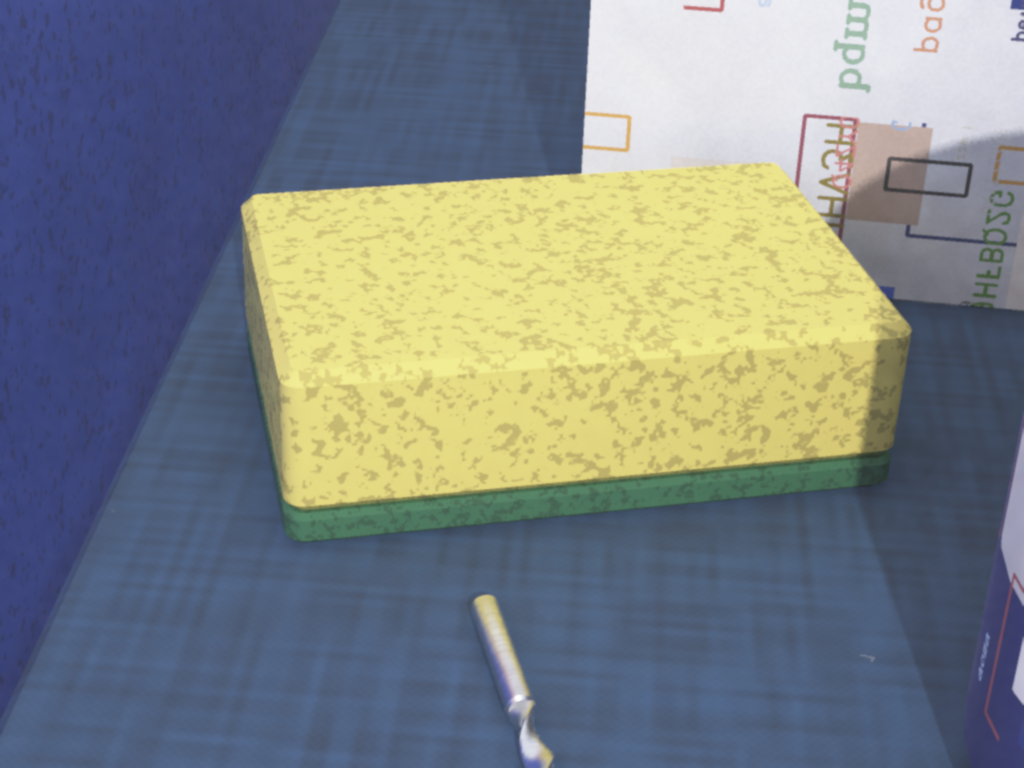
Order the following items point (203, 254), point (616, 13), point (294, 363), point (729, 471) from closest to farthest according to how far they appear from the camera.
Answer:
point (294, 363)
point (729, 471)
point (616, 13)
point (203, 254)

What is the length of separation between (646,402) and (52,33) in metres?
0.483

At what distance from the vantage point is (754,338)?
12.42 inches

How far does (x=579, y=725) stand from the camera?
0.916 ft

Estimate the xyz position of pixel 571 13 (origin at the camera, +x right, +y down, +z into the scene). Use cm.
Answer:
(1.7, -10.7, 54.2)

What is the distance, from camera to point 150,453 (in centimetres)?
33.8

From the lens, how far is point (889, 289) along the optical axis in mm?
396

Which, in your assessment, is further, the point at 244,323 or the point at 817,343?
the point at 244,323

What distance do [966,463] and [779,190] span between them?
0.210 feet

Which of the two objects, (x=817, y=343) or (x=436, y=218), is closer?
(x=817, y=343)

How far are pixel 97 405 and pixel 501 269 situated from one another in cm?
53.3

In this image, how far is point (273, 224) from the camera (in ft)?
1.132

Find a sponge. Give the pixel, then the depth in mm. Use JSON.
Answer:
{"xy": [561, 348], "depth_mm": 309}

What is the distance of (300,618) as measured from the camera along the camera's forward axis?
299 mm

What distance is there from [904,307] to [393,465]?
0.443ft

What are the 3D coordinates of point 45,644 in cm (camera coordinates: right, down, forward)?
(-7.2, 4.0, 29.1)

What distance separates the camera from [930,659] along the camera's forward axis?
0.968 feet

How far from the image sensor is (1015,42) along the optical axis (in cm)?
36.5
